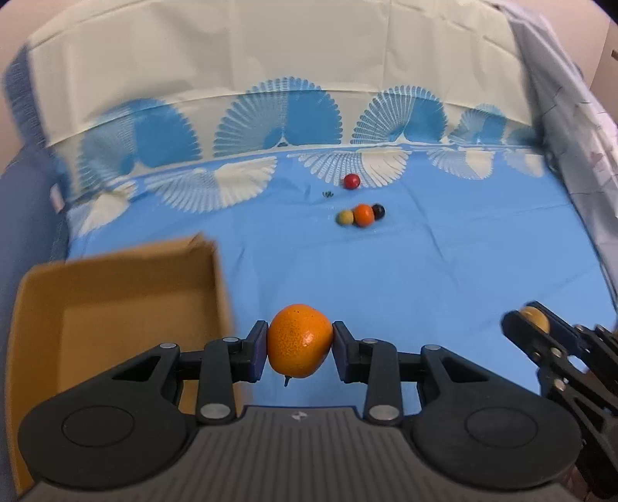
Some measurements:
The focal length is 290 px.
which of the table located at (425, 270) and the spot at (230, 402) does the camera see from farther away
the table located at (425, 270)
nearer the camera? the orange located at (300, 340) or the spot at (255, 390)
the orange located at (300, 340)
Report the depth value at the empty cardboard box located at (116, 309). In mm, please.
approx. 343mm
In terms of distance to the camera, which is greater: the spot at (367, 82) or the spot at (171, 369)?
the spot at (367, 82)
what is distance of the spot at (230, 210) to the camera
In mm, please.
approx. 493mm
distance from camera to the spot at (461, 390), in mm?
approx. 64mm
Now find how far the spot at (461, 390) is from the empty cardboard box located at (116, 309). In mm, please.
approx. 417mm
